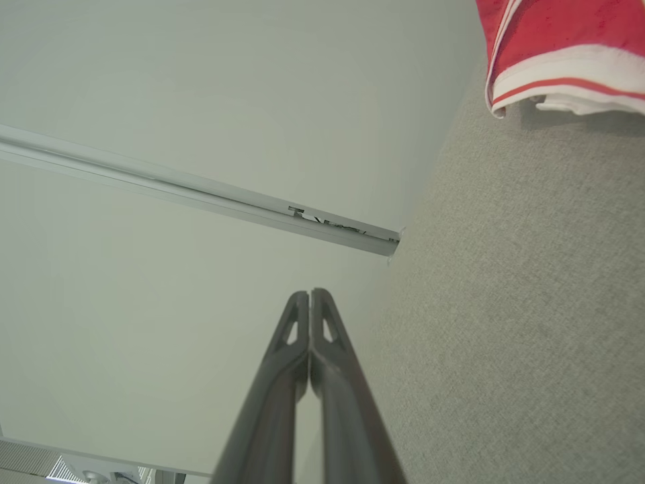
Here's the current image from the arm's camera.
### Which is the closer of the two, point (144, 37) or point (58, 218)? Return JSON.
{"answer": "point (144, 37)"}

### Please tell me whether point (232, 96) or point (231, 396) is farther from the camera. Return JSON.
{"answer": "point (231, 396)"}

### depth from camera for point (116, 97)
(in centimetres) Return JSON.
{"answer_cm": 65.2}

### checking depth order, point (570, 462) or point (209, 441) nearer the camera? Return JSON.
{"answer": "point (570, 462)"}

